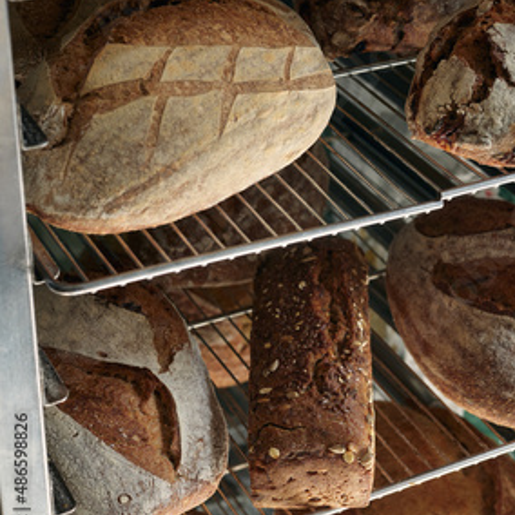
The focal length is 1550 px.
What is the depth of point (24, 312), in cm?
110.8
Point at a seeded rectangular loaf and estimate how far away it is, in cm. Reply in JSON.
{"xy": [310, 379], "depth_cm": 129.6}
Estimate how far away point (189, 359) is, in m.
1.30
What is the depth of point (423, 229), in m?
1.43
